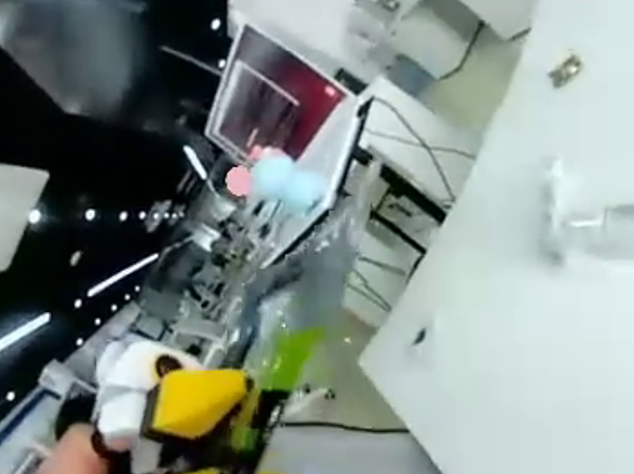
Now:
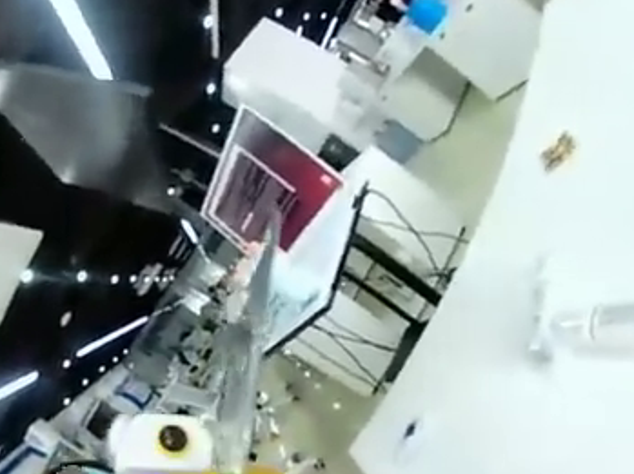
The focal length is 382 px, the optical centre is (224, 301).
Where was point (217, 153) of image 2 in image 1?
[218, 71]
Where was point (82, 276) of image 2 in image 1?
[90, 215]
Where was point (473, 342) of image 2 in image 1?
[483, 246]
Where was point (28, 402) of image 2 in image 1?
[40, 344]
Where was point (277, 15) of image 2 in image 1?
out of view
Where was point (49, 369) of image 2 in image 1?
[61, 310]
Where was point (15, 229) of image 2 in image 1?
[20, 171]
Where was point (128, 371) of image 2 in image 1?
[140, 308]
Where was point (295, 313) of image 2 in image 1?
[299, 219]
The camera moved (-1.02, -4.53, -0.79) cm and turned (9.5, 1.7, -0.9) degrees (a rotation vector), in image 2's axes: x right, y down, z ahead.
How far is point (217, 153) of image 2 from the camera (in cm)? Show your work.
Match in image 1: (218, 71)
Lens distortion: too large to triangulate
Depth ≈ 76.1 cm
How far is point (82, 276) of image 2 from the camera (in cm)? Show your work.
Match in image 1: (90, 215)
Lens distortion: too large to triangulate
Depth ≈ 427.7 cm
